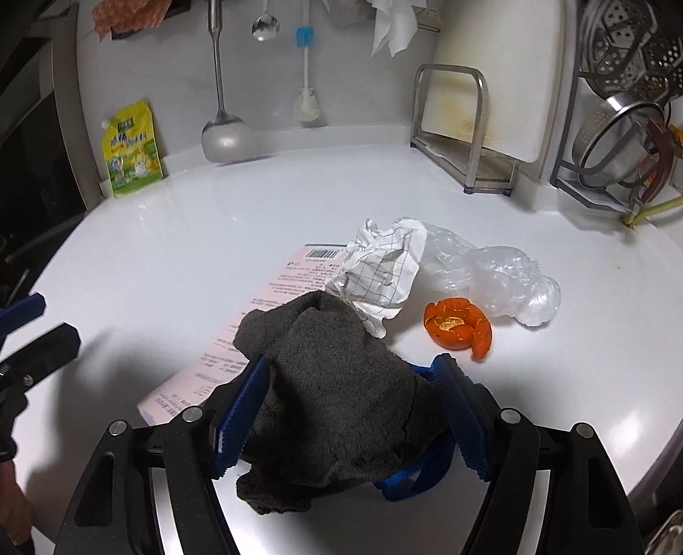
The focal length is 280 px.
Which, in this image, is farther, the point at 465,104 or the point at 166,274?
the point at 465,104

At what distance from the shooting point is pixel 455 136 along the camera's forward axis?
1.108ft

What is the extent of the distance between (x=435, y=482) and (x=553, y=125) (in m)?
0.39

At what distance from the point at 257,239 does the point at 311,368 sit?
175 mm

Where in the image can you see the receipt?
[277, 296]

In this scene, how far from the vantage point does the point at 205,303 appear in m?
0.20

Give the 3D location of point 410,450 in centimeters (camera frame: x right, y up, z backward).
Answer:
(2.8, -6.9, -9.4)

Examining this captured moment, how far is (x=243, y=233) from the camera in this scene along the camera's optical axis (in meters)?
0.27

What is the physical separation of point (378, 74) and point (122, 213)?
49.9 centimetres

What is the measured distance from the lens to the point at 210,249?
250 millimetres

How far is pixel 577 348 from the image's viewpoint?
15.0 centimetres

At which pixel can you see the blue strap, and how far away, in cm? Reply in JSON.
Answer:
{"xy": [413, 475], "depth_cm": 9.5}

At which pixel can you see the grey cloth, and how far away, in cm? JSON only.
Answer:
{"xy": [331, 392], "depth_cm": 11.0}

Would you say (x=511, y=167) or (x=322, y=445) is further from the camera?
(x=511, y=167)

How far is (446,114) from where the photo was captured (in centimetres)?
35.1

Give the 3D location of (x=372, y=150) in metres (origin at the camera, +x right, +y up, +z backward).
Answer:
(0.053, 0.229, -0.463)

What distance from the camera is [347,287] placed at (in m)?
0.15

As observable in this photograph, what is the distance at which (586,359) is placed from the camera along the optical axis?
0.465 feet

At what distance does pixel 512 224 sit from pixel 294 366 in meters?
0.29

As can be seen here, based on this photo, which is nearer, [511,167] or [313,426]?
[313,426]
